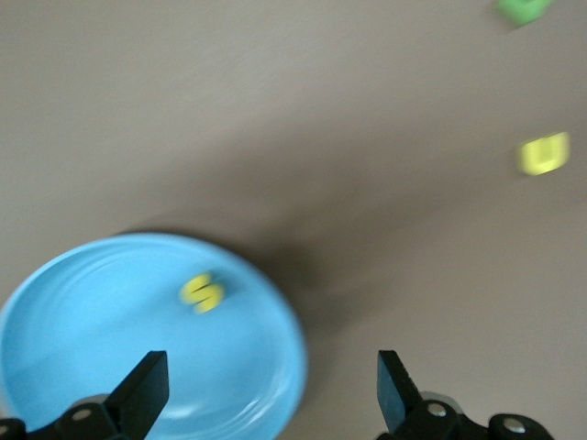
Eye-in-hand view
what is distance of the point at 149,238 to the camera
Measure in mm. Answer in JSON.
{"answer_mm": 213}

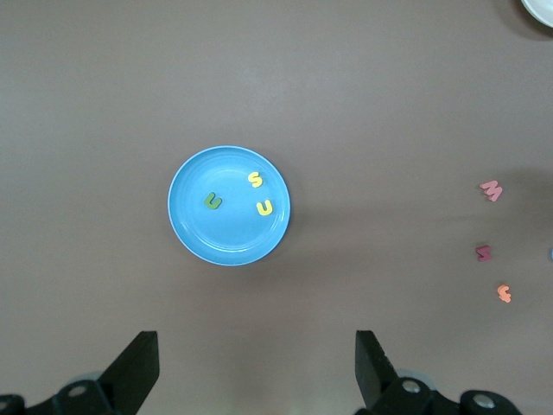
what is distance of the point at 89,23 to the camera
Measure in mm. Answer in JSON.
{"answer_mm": 509}

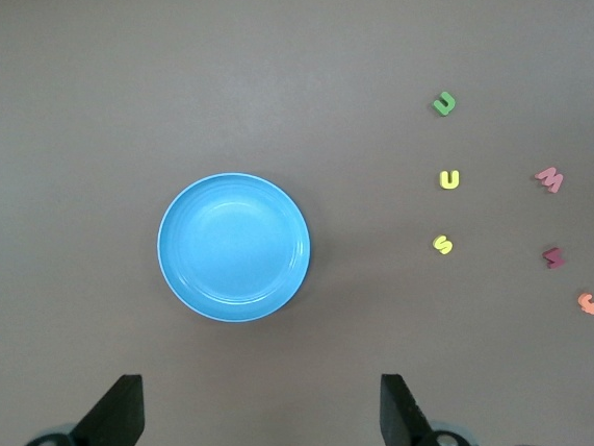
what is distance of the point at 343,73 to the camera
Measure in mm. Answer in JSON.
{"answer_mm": 520}

